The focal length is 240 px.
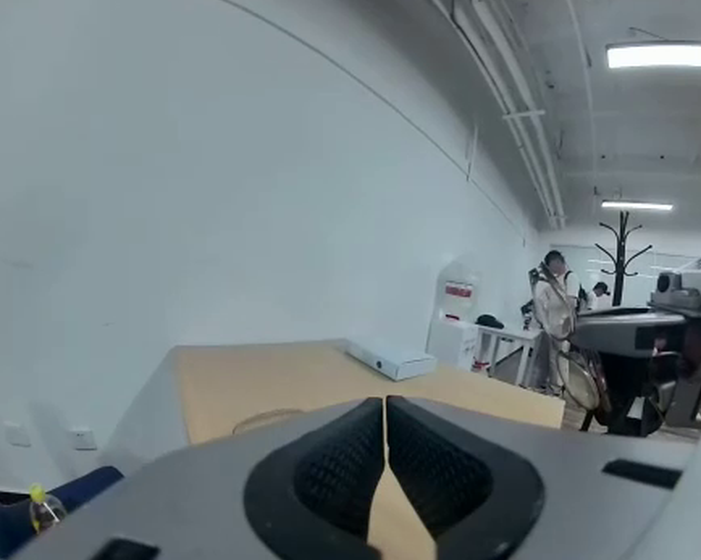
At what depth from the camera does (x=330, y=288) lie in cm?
118.1

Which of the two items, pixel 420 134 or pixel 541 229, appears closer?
pixel 420 134

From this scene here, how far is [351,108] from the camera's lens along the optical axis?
111.4 centimetres

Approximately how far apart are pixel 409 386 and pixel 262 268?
0.706 metres

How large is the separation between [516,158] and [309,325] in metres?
3.908

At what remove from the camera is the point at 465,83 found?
1.856 metres

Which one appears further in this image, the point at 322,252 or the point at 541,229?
the point at 541,229

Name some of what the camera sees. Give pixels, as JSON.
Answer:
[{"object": "case", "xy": [265, 422]}]

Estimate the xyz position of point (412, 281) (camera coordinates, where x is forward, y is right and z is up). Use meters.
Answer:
(1.606, 0.420, -0.012)

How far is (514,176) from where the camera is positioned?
295.7cm

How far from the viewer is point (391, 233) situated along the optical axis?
4.640 ft

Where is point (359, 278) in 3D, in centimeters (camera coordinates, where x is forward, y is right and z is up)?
(129.6, 4.7, 0.8)

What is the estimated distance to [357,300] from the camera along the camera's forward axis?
51.38 inches

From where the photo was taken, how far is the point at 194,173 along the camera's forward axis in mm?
750

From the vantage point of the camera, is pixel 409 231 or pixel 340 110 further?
pixel 409 231

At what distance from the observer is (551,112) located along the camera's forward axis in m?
2.340

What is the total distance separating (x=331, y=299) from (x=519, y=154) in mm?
4014

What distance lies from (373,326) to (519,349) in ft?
13.890
